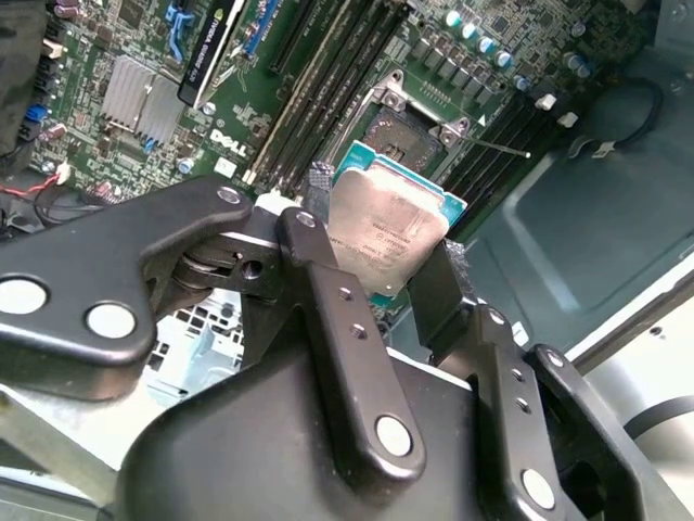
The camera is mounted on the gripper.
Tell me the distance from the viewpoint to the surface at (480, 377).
9.3cm
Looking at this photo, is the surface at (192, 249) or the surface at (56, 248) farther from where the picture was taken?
The surface at (192, 249)
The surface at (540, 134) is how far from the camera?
29.2cm
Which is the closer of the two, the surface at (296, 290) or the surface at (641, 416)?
The surface at (296, 290)
